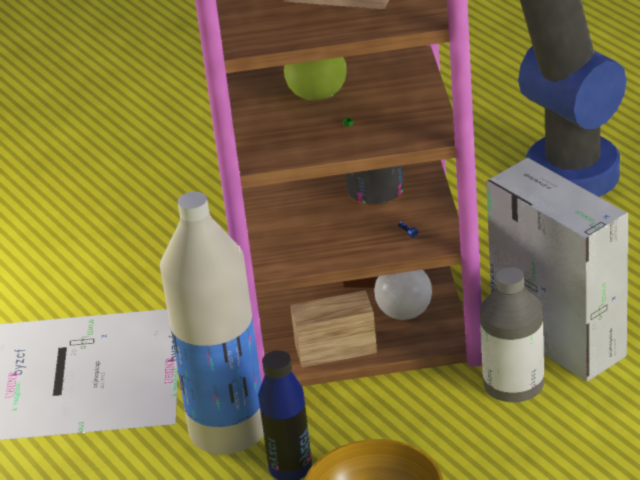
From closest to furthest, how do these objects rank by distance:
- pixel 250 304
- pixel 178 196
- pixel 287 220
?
1. pixel 250 304
2. pixel 287 220
3. pixel 178 196

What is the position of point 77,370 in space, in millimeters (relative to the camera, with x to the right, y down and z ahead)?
(-284, 153, 2212)

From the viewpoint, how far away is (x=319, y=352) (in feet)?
7.054

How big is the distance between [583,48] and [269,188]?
422 millimetres

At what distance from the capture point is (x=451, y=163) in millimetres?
2489

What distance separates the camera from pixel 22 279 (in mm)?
2365

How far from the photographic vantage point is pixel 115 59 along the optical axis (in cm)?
278.3

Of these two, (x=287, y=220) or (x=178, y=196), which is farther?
(x=178, y=196)

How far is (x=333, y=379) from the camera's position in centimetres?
215.4

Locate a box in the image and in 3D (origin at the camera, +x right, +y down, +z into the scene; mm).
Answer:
(564, 262), at (265, 24, 2049)

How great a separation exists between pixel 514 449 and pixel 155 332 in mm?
475

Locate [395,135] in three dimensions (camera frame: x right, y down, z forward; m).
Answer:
(0.080, -0.111, 2.013)

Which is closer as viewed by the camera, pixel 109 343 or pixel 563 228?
pixel 563 228

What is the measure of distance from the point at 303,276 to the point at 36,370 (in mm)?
369

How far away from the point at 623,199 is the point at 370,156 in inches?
20.64

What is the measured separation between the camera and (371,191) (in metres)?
2.141

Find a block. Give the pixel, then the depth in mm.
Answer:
(334, 328), 2134 mm

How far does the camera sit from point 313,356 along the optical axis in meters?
2.152

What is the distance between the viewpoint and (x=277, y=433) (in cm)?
199.0
